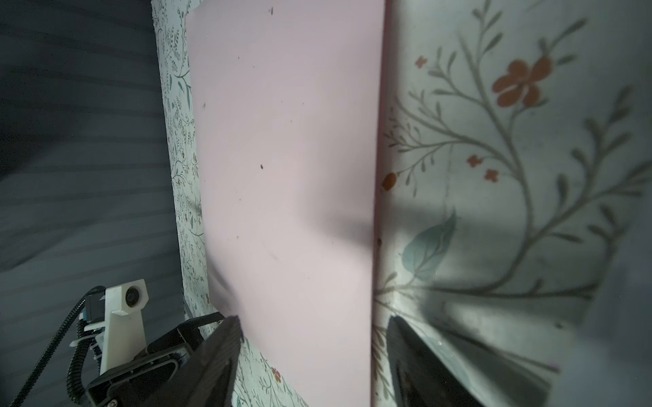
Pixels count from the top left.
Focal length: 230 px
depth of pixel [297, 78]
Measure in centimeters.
11.8 cm, roughly.
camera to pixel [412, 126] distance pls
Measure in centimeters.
9.1 cm or so.
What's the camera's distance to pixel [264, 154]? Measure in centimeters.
It's 14.9 cm away.
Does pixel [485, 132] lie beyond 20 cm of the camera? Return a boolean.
False
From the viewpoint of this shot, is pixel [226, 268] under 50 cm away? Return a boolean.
True
